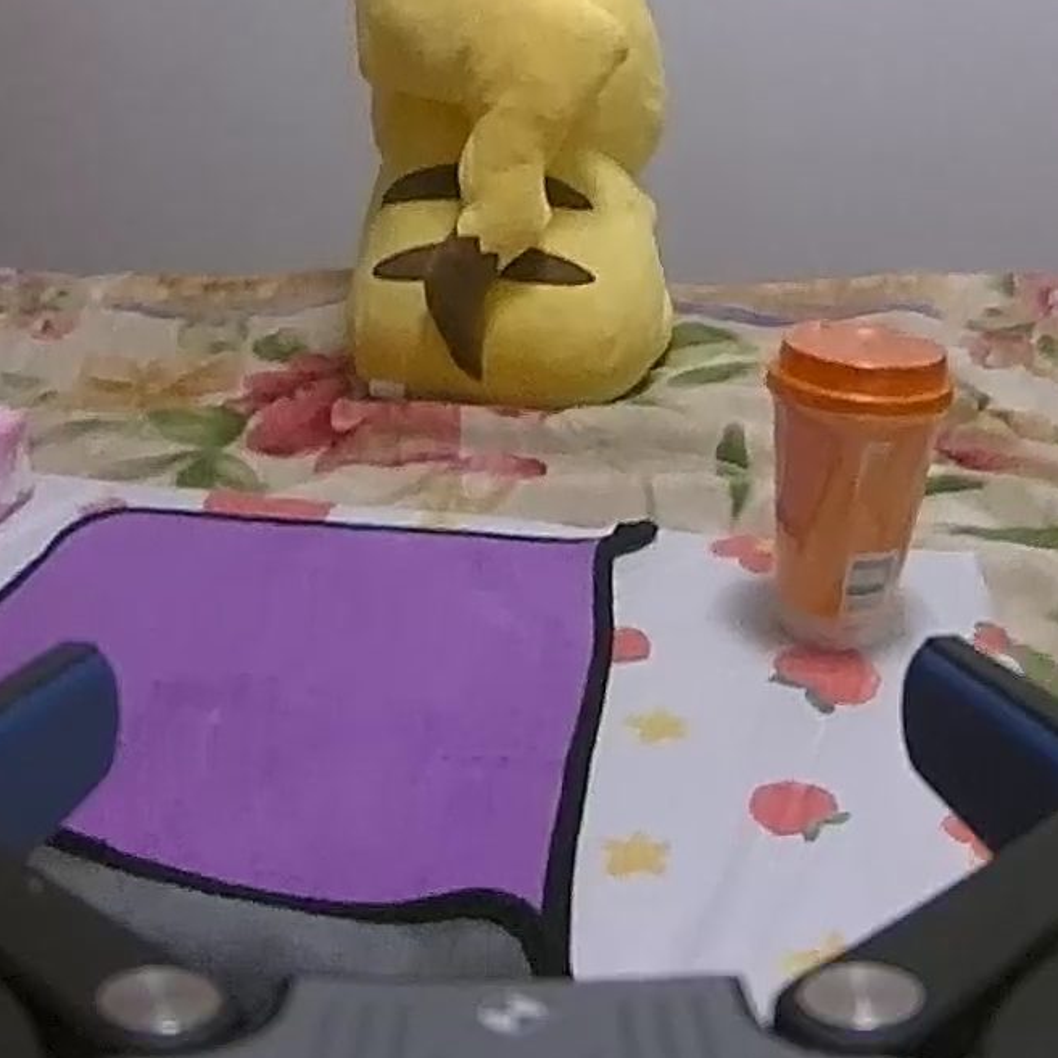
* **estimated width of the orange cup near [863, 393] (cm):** 7
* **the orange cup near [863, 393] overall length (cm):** 14
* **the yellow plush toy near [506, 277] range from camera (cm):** 82
